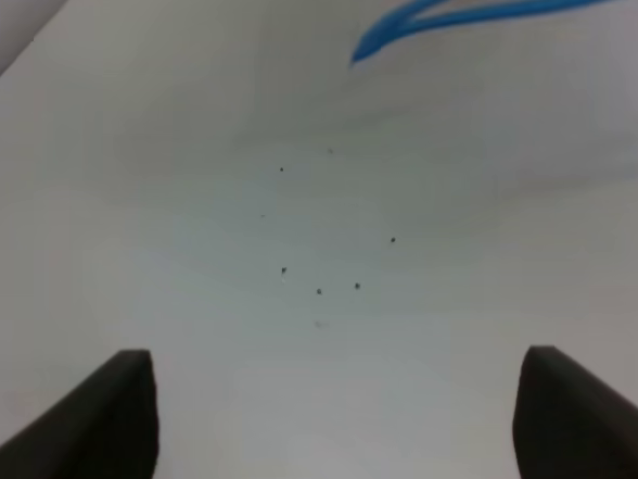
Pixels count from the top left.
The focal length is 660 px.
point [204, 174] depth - 17.2 in
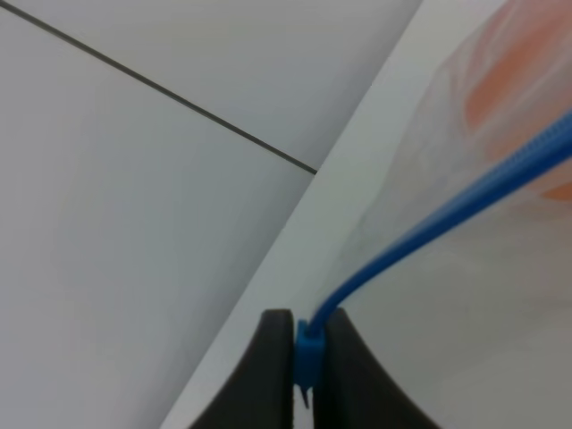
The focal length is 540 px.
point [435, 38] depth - 17.4 in
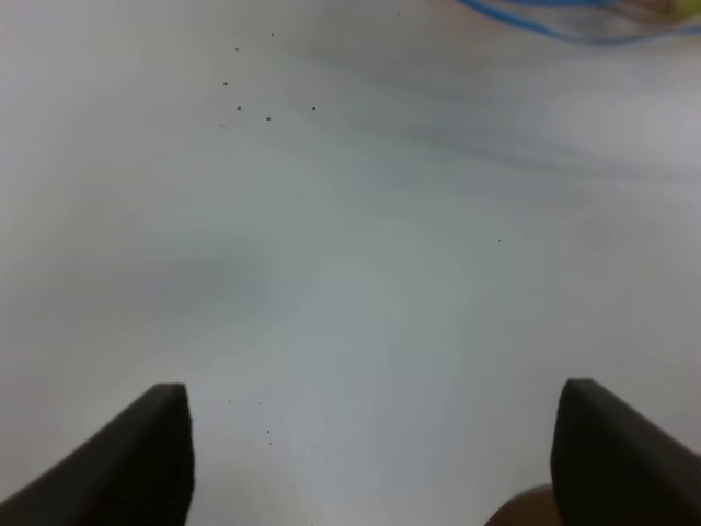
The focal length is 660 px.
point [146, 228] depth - 16.3 in
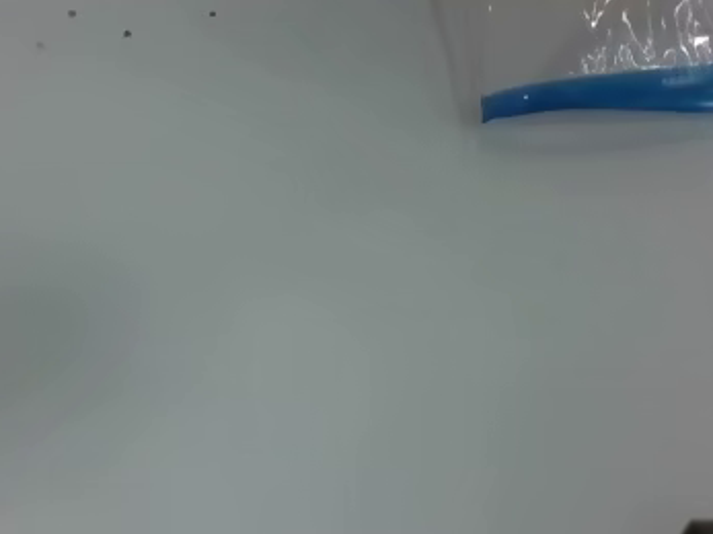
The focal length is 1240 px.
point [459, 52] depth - 18.5 in
